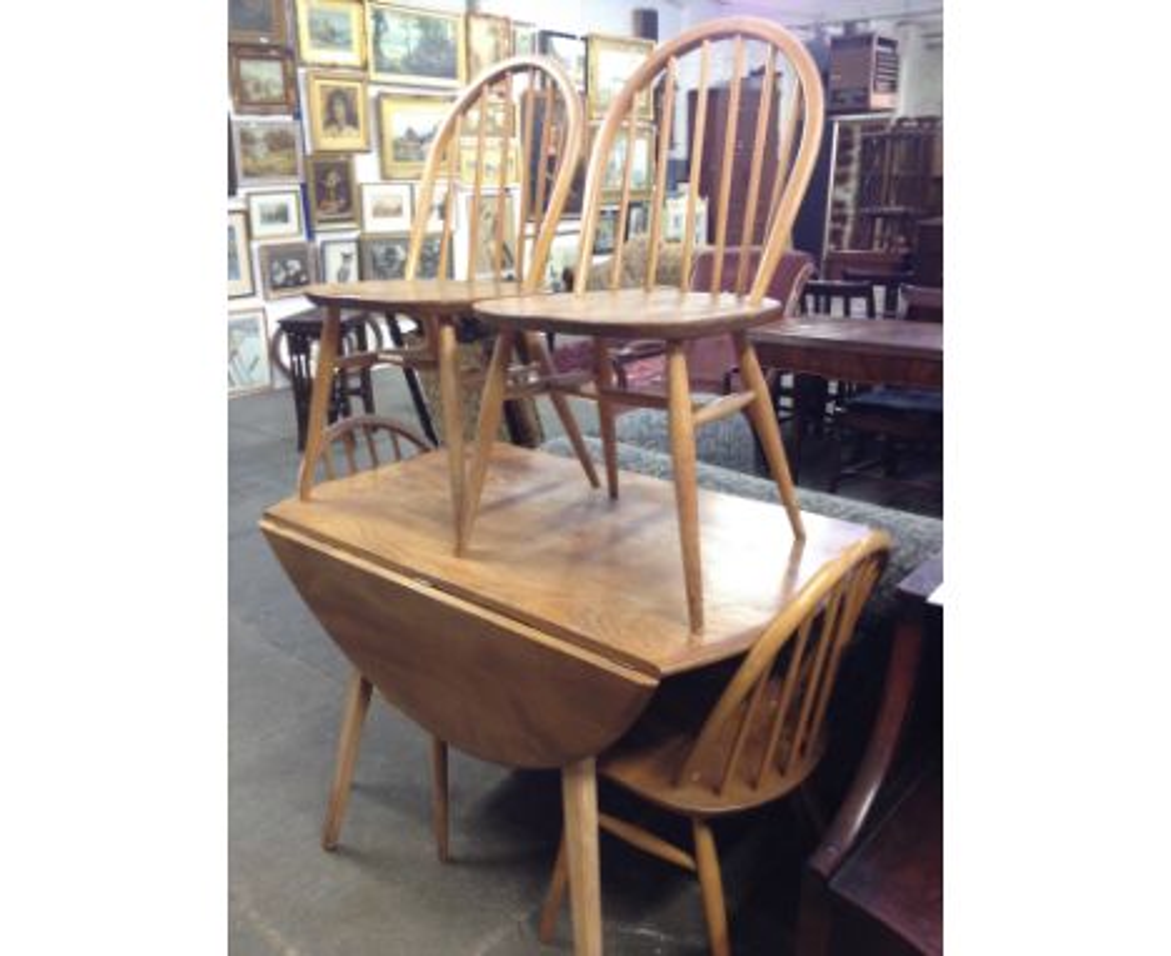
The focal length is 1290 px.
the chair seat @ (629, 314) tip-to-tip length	0.41m
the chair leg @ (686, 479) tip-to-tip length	0.37m
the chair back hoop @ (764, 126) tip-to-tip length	0.46m
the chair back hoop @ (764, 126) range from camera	1.89m
